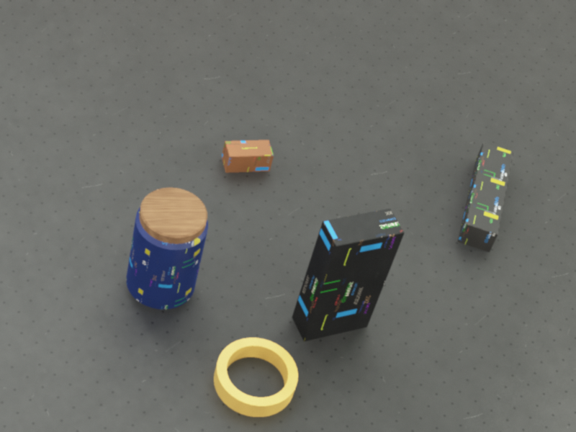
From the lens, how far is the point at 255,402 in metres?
1.504

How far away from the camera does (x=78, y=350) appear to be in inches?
60.38

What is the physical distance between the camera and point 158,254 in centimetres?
151.6

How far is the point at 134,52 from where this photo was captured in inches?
75.44

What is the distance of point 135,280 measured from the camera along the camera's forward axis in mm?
1575

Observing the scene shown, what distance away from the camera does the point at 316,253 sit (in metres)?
1.526

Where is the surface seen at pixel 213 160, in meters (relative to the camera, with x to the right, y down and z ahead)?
(-0.106, -0.079, 1.795)

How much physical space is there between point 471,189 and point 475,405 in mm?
355

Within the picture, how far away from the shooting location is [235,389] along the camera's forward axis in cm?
151.1

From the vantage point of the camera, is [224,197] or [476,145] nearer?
[224,197]

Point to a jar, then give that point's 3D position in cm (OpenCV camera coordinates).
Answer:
(166, 248), at (-14.5, 3.8, 150.7)

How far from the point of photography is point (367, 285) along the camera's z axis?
1566 mm

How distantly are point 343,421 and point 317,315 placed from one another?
0.443 ft

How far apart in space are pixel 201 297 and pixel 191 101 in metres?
0.367

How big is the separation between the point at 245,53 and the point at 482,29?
16.96 inches

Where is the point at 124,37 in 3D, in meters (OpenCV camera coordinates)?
(-0.251, -0.274, 1.935)

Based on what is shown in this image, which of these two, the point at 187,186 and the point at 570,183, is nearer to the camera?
the point at 187,186

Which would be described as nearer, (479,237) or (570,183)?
(479,237)
